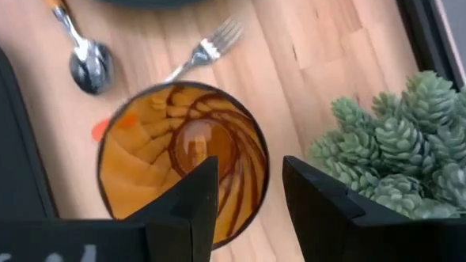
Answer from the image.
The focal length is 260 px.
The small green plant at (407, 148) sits 82 millimetres from the gripper's fingertips.
